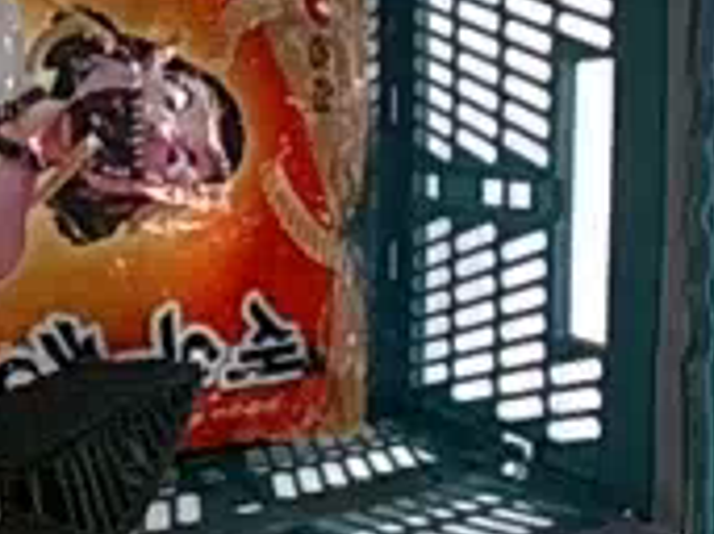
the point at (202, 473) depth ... 0.310 m.
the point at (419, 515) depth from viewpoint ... 0.274 m.
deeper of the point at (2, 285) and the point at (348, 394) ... The point at (348, 394).
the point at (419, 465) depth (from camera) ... 0.316 m.
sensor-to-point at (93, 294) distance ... 0.274 m.
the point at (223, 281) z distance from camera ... 0.293 m.
